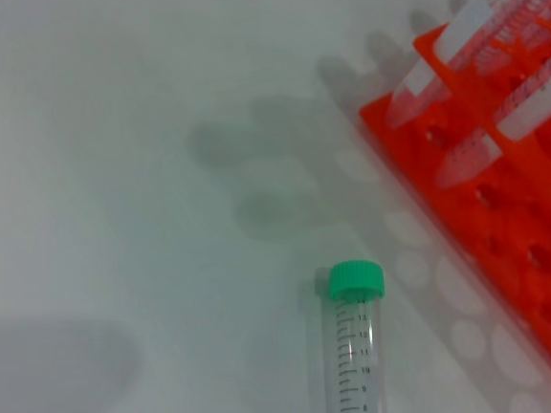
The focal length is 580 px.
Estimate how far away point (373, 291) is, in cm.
21.3
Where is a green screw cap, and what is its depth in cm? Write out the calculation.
Position in the image: (355, 280)
Edge pixels: (329, 281), (383, 281)
Apparent size = 383 - 329 = 54 px
Real size ~ 2.0 cm
Depth = focal length * real size / apparent size = 580 * 2.0 / 54 = 21.5 cm
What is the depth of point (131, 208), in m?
0.21
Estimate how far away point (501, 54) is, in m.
0.24
